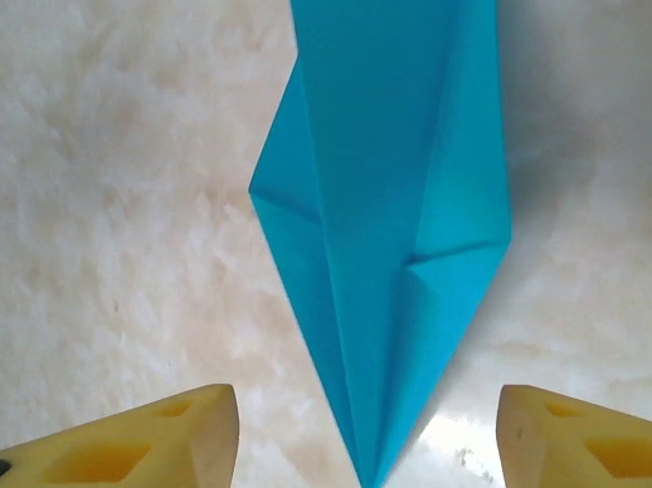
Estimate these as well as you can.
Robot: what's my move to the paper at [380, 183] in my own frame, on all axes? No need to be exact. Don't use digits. Right by zero centimetres, up by one centimetre and forward by eight centimetres
